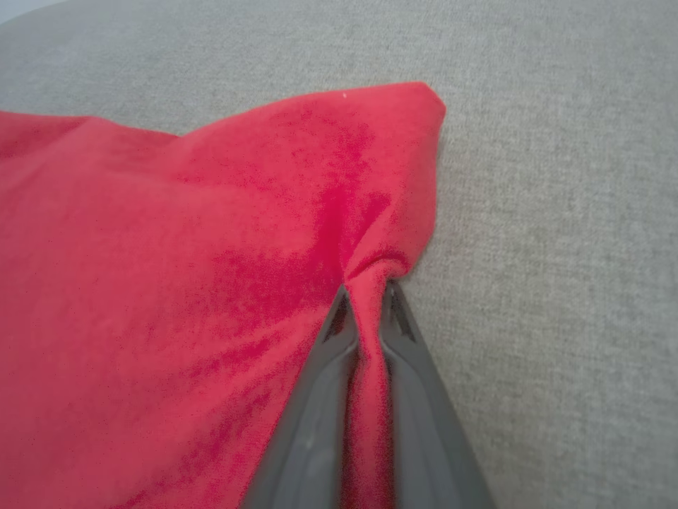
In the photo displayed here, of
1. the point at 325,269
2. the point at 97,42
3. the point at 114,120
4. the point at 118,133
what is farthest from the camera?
the point at 97,42

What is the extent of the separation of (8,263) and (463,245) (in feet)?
0.530

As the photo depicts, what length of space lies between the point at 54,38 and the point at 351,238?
0.361 m

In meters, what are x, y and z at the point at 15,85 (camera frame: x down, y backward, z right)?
(-0.120, -0.270, -0.229)

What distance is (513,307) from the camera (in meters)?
0.091

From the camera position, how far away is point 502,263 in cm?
9.8

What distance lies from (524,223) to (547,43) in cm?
10.1

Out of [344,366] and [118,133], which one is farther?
[118,133]

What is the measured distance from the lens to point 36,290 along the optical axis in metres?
0.130

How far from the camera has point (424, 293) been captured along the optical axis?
0.329ft

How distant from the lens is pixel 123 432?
0.322 ft

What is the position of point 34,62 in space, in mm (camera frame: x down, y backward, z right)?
(-145, -289, -230)

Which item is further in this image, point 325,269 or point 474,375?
point 325,269

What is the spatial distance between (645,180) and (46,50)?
0.406 metres

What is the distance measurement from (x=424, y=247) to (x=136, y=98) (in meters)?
0.184

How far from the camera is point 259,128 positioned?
13.8 centimetres

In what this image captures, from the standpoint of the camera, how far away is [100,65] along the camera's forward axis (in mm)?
244

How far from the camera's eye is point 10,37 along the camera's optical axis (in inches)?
14.68

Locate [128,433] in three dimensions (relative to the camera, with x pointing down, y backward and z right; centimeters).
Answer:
(4.9, -9.8, -5.8)

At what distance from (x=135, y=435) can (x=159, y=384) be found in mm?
14

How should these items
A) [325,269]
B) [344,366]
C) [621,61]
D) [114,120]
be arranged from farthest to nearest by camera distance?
1. [114,120]
2. [621,61]
3. [325,269]
4. [344,366]

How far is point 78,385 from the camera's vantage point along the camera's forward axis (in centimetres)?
10.9

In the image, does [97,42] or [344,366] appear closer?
[344,366]
